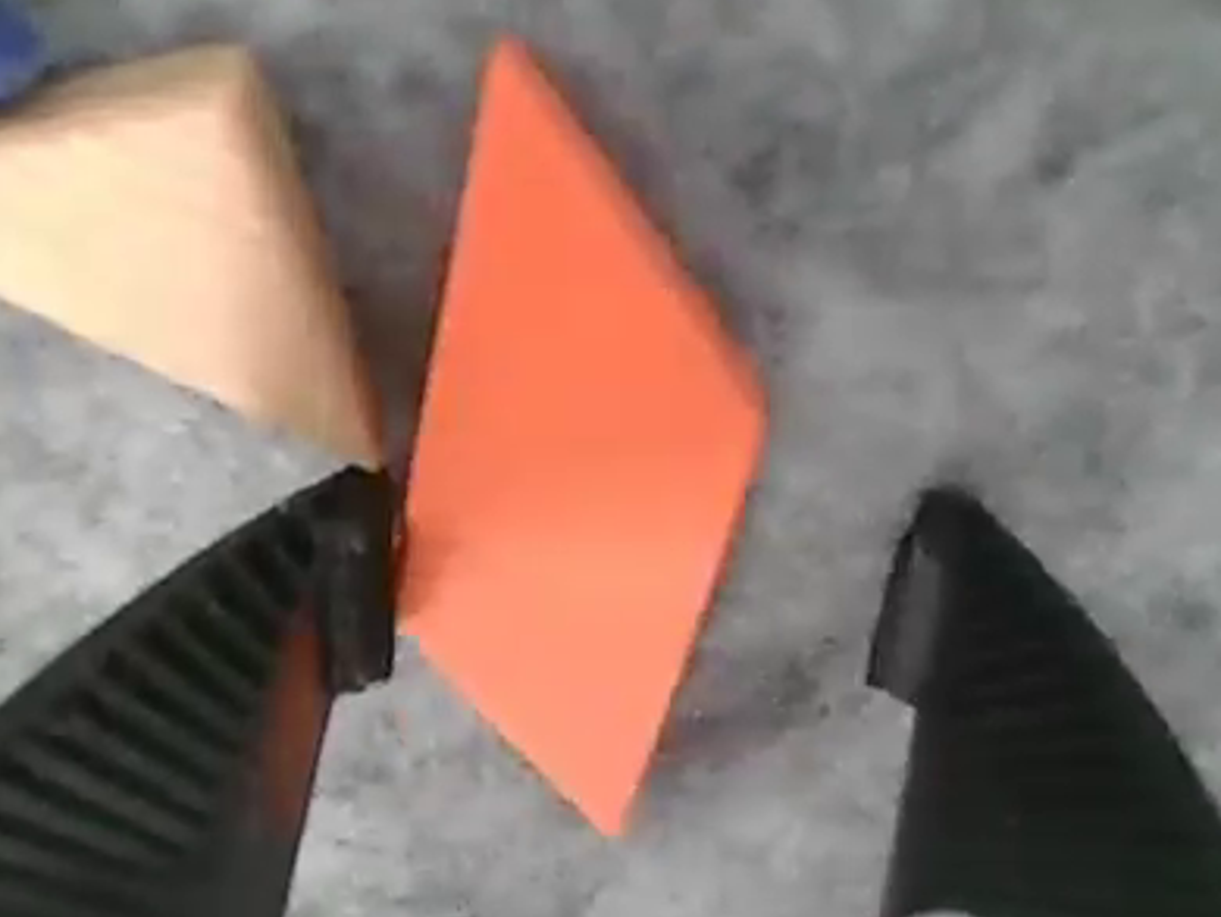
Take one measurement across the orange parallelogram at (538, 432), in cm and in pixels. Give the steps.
True span: about 2.5 cm
Edges: (420, 410), (756, 473)
Apparent span = sqrt((756 - 420)^2 + (473 - 410)^2) = 342 px
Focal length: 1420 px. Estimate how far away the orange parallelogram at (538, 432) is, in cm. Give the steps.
Distance from the camera = focal length * true span / apparent span = 1420 * 2.5 / 342 = 10.4 cm
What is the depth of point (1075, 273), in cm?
10.4
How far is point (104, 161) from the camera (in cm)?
9.8
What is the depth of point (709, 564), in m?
0.108
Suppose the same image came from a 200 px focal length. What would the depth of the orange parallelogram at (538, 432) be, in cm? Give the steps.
Distance from the camera = focal length * true span / apparent span = 200 * 2.5 / 342 = 1.5 cm
